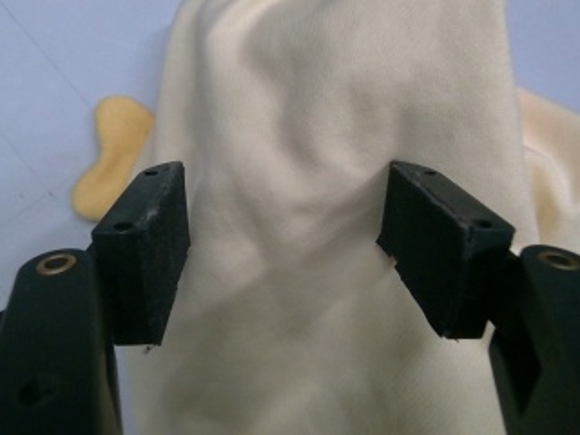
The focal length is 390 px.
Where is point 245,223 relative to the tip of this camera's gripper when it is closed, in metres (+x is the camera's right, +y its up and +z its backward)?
(-0.011, -0.006, -0.001)

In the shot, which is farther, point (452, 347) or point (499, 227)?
point (452, 347)

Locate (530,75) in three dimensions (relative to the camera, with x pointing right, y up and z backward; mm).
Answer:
(113, 67, -191)

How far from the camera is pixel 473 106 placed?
11.0cm

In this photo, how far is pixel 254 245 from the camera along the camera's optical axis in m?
0.109

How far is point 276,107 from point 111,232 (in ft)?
0.206

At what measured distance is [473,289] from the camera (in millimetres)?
80

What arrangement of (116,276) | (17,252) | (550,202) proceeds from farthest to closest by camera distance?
(550,202) > (17,252) > (116,276)

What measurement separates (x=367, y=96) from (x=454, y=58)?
25 mm

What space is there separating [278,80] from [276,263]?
0.054m

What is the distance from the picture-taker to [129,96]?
0.148 metres

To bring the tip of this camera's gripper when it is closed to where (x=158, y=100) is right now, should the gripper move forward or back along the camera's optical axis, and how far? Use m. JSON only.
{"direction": "forward", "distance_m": 0.028}

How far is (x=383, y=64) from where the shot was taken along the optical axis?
11.0 centimetres

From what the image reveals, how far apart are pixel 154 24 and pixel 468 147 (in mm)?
130

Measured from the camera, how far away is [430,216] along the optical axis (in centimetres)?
8.9

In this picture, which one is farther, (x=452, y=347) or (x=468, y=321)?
(x=452, y=347)

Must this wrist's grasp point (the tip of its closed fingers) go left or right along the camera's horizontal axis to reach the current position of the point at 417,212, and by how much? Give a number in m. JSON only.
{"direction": "right", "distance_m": 0.032}

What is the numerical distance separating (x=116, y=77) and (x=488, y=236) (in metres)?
0.140

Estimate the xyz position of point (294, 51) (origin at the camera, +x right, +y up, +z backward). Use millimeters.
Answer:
(1, 48, -114)

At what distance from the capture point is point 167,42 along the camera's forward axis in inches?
5.77

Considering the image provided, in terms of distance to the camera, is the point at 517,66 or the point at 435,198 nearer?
the point at 435,198

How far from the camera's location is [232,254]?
10.9cm

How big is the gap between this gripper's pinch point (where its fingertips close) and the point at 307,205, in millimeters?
7

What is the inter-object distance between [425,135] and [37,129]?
133mm

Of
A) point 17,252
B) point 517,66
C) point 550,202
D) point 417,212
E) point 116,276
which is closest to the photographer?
point 116,276

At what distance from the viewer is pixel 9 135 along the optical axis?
0.443 ft

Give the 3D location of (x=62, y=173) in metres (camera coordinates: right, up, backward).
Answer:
(-0.081, 0.016, -0.135)
